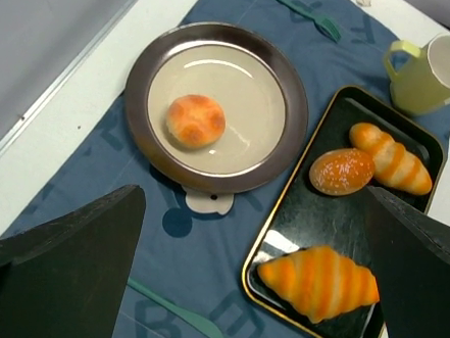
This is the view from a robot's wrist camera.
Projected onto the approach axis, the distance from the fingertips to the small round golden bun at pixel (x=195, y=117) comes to 0.235 meters.
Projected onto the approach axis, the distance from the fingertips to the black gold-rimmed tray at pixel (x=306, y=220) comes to 0.167 meters.
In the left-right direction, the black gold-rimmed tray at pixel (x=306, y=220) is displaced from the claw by 0.055 meters to the right.
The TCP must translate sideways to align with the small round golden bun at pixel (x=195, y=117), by 0.076 meters to the left.
